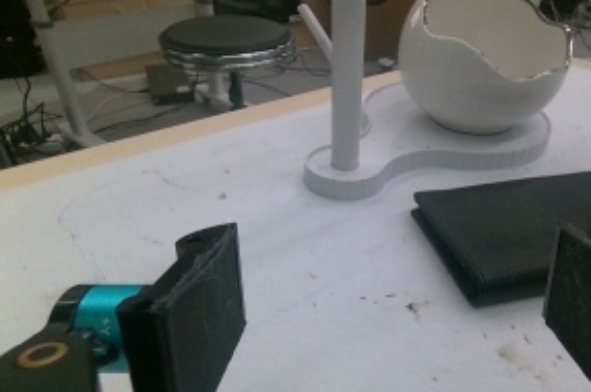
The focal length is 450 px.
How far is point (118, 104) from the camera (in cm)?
182.5
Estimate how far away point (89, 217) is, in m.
0.28
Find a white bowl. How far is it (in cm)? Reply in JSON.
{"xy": [478, 81], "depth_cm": 32.1}
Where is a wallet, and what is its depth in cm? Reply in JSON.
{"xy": [490, 223], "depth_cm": 26.7}
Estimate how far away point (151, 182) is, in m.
0.31
